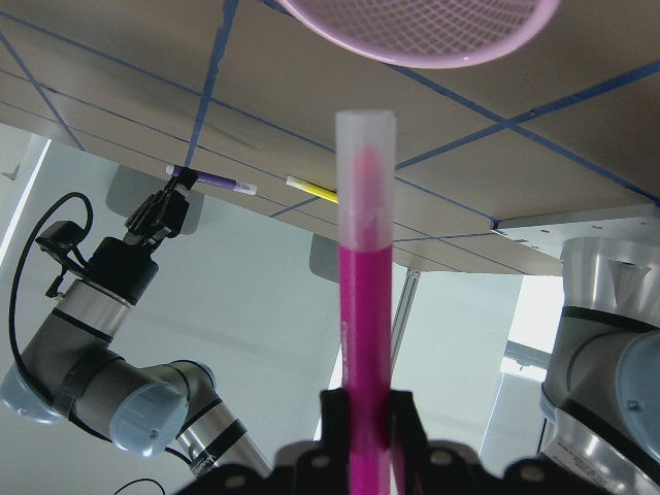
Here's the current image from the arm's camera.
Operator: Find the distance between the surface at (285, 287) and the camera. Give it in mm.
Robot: 2506mm
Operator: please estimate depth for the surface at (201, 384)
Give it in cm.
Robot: 62.6cm
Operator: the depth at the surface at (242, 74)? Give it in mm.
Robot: 466mm
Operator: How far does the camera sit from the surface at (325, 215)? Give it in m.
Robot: 1.038m
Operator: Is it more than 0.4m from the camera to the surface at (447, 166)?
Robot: Yep
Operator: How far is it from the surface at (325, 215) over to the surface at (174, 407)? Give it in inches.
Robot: 23.4in
